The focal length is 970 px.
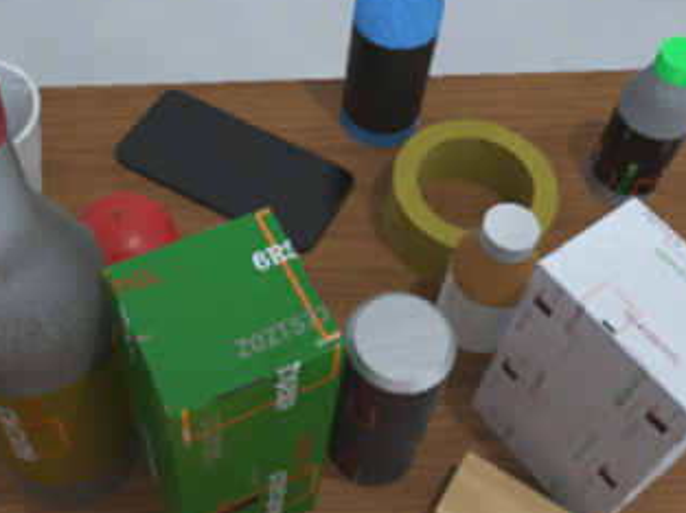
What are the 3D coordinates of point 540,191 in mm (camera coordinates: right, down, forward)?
(126, -42, 627)

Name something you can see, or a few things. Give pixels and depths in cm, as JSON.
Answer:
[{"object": "box", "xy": [621, 360], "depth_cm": 44.7}, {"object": "can", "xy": [389, 386], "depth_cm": 45.4}, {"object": "bottle", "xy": [393, 38], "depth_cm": 60.4}]

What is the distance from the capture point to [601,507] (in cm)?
53.0

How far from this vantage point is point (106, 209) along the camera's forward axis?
1.882 feet

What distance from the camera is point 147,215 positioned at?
0.576 metres

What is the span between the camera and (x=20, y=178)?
343 mm

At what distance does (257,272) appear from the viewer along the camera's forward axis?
397 mm

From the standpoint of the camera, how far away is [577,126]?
0.724 meters

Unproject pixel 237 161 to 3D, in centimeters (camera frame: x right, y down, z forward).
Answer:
(-7.3, -6.6, 66.8)

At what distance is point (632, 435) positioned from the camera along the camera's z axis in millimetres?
471

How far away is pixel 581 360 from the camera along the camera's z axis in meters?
0.473
